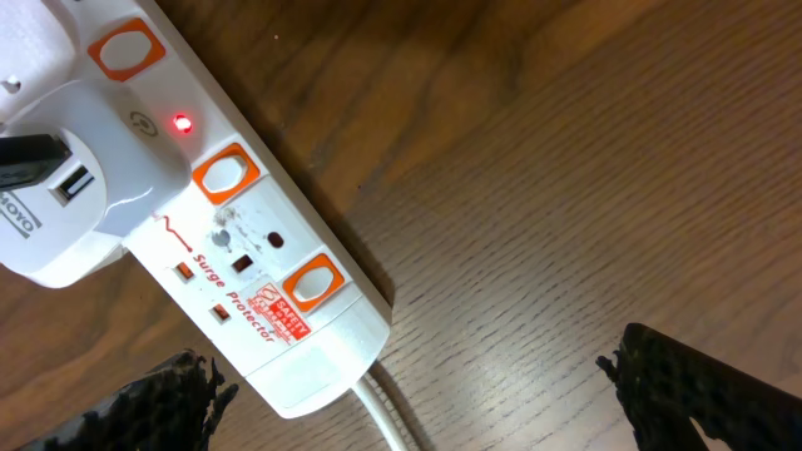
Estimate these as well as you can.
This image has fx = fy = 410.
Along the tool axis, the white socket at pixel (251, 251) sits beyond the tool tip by 69 mm.
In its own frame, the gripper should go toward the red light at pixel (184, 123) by 79 mm left and 43 mm up.
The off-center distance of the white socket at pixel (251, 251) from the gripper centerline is 58 mm left.
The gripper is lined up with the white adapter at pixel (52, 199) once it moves 105 mm left and 27 mm up.
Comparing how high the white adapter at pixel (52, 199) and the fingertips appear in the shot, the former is higher.
